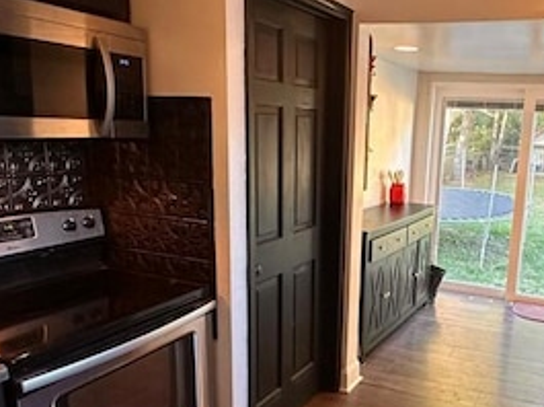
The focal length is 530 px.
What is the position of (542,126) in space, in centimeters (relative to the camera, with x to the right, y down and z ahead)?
(240, -68, 433)

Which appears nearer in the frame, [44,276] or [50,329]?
[50,329]

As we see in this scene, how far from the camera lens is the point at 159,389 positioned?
1956 millimetres

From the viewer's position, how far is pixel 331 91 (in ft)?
9.08

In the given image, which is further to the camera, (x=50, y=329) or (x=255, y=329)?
(x=255, y=329)

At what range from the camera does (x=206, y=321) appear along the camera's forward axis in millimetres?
2098

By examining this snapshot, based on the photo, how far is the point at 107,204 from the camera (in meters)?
2.40

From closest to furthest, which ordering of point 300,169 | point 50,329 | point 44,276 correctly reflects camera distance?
point 50,329 < point 44,276 < point 300,169

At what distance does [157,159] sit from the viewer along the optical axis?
7.24 feet

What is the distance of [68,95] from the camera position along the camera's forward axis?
1.92 metres

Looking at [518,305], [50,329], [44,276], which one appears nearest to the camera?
[50,329]

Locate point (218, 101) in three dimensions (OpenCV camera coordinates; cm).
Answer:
(-16, -36, 202)

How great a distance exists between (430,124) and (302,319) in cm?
285

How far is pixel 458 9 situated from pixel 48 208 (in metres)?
1.94

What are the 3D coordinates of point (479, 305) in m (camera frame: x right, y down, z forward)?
(1.87, 0.91, 4.43)

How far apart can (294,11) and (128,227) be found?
3.90 feet

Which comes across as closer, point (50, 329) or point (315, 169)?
point (50, 329)

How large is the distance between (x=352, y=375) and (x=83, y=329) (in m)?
1.85

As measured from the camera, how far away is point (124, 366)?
179cm

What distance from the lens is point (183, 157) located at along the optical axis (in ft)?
6.99

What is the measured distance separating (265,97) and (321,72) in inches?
20.5

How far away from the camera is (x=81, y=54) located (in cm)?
194

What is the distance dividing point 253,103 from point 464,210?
11.0 ft
